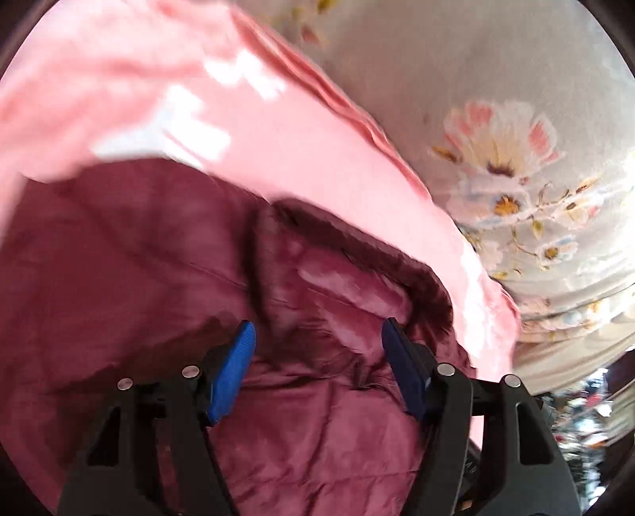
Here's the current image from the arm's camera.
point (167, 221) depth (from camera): 12cm
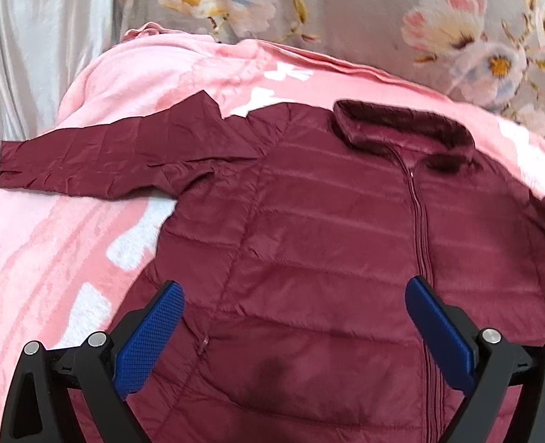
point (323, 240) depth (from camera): 25cm
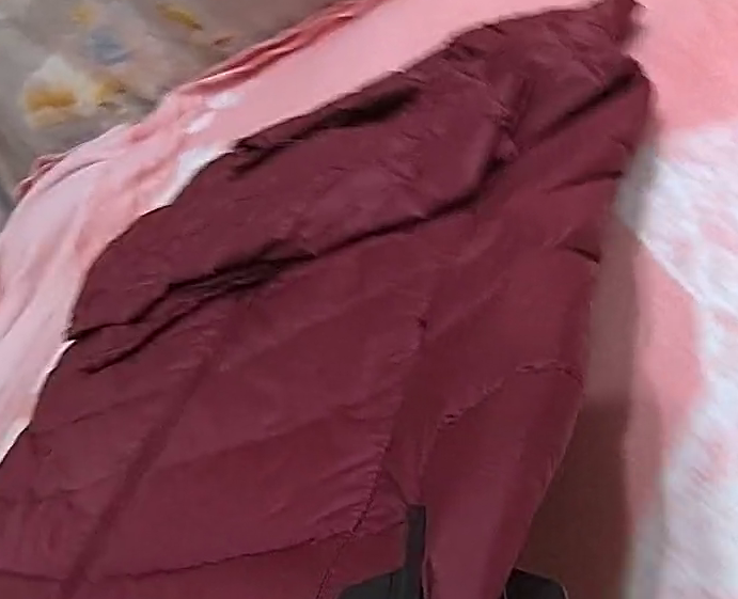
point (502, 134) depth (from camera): 33cm
